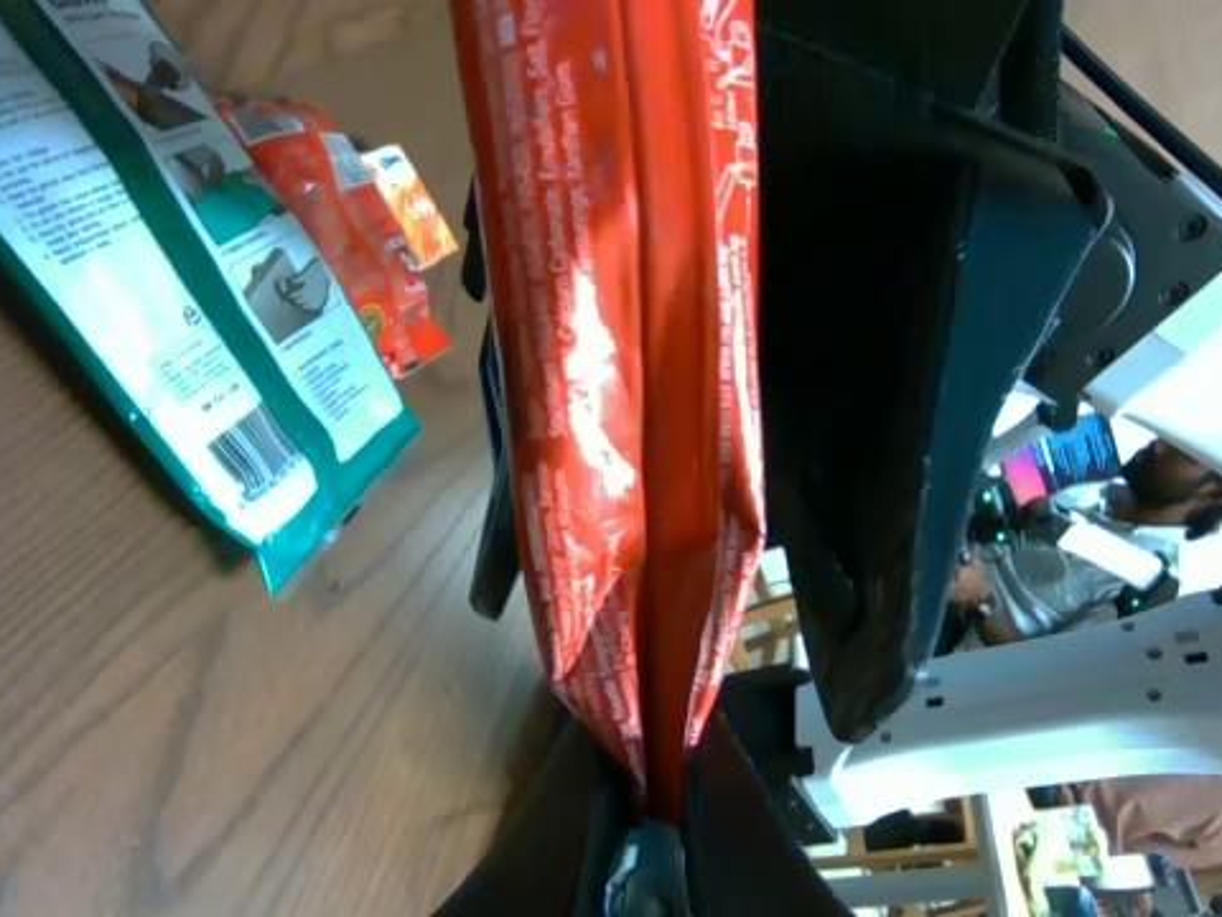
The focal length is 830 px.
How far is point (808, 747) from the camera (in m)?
0.380
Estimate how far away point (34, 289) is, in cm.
28.4
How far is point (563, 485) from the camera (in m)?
0.077
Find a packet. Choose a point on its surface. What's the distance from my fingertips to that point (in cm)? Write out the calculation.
Where the fingertips would meet: pixel (626, 753), depth ≈ 9.5 cm
Packet: pixel (314, 166), depth ≈ 42.3 cm
Ahead = object depth - fingertip depth = 42.3 - 9.5 = 32.8 cm
Right of the fingertips ≈ -16.4 cm
Down from the fingertips ≈ -18.5 cm
Straight-line distance = √(ahead² + right² + down²) = √(32.8² + (-16.4)² + (-18.5)²) = 41.1 cm
